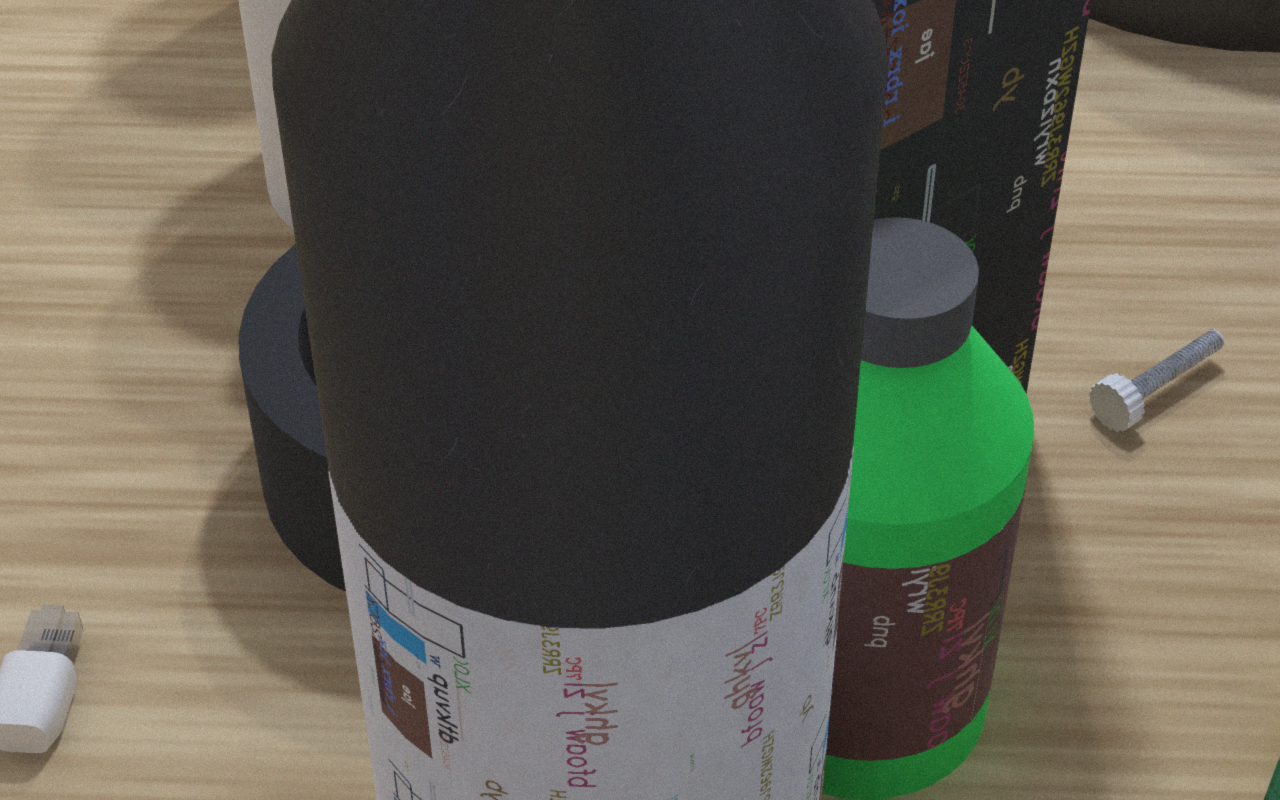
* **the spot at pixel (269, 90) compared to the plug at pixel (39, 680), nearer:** The plug at pixel (39, 680)
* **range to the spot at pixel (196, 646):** 53.9 cm
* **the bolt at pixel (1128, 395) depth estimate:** 58.1 cm
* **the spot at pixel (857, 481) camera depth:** 44.0 cm
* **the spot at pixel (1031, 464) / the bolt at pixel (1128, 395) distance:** 3.1 cm
